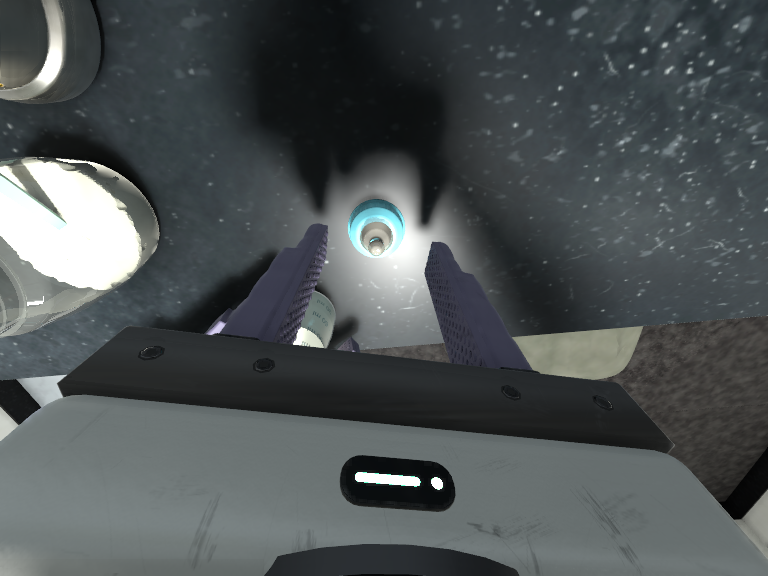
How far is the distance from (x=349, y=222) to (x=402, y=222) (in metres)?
0.04

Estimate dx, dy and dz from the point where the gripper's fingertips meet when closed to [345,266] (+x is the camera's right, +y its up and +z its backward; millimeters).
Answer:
(-28, -7, -54)

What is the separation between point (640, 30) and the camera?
18.9 centimetres

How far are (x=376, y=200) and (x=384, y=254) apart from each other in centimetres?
4.0

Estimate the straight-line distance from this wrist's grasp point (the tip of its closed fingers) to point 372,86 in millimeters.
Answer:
104

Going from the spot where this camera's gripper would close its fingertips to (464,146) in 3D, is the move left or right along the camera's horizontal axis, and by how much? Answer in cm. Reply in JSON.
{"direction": "right", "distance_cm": 6.0}

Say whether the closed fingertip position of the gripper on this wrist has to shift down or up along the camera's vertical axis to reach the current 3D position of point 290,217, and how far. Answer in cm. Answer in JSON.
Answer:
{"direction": "up", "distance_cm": 2.9}

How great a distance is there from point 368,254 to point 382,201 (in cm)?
4.0

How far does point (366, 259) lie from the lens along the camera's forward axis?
25.8 centimetres

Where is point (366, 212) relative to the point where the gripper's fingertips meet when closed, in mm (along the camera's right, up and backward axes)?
(-9, 29, -16)

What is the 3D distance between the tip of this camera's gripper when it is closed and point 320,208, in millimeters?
64

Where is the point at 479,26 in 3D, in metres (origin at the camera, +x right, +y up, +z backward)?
(0.057, 0.156, -0.187)

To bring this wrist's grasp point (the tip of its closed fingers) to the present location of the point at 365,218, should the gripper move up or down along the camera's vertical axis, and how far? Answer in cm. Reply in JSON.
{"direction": "up", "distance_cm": 2.4}

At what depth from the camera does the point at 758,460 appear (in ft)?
5.83

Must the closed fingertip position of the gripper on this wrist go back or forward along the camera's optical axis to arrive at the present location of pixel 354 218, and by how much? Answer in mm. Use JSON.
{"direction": "forward", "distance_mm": 20}

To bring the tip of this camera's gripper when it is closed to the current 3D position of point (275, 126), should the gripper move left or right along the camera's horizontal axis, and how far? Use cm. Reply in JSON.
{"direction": "left", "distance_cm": 6.9}

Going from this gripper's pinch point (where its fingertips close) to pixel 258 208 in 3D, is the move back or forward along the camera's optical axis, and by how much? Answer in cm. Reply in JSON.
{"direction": "forward", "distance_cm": 2.9}

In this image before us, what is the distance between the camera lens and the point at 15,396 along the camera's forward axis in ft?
4.54

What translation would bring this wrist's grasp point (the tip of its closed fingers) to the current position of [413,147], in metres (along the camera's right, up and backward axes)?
(0.024, 0.073, -0.011)

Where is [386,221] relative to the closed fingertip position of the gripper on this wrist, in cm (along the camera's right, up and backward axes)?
(0.6, 2.2, -1.6)
